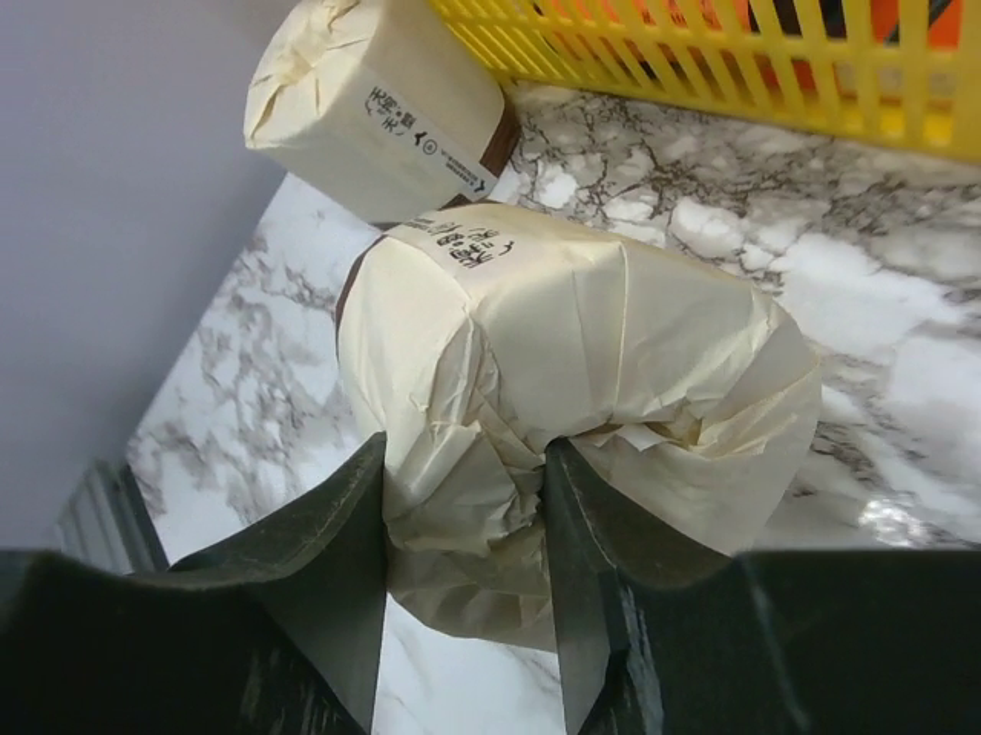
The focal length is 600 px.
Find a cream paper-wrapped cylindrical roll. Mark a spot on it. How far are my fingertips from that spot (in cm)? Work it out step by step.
Where the fingertips would meet: pixel (470, 450), depth: about 14.9 cm
Cream paper-wrapped cylindrical roll: pixel (370, 100), depth: about 29.1 cm
Forward = object depth - fingertip depth = 29.1 - 14.9 = 14.2 cm
Right of the fingertips: about -5.4 cm
Down from the fingertips: about -15.1 cm
Straight-line distance = sqrt(forward^2 + right^2 + down^2) = sqrt(14.2^2 + (-5.4)^2 + (-15.1)^2) = 21.4 cm
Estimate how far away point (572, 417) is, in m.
0.127
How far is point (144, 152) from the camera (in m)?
0.479
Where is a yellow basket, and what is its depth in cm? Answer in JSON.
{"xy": [676, 52], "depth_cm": 23.8}
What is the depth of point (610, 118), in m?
0.323
